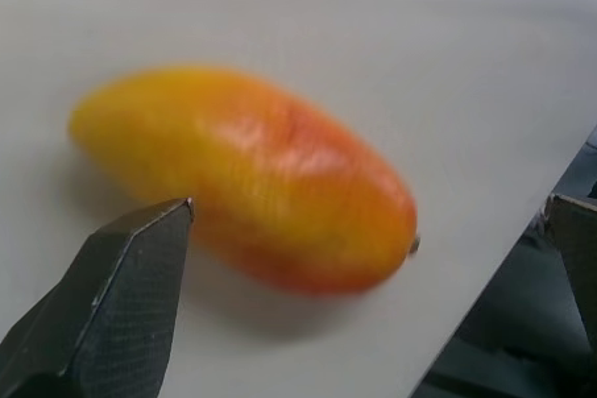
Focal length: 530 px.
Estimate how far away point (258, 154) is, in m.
0.148
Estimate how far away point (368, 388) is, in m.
0.180
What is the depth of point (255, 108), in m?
0.155
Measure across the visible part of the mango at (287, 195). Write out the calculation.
Actual span ≈ 10.4 cm
Opposite edges: (124, 78), (393, 272)
Apparent span = √((393 - 124)² + (272 - 78)²) = 332 px
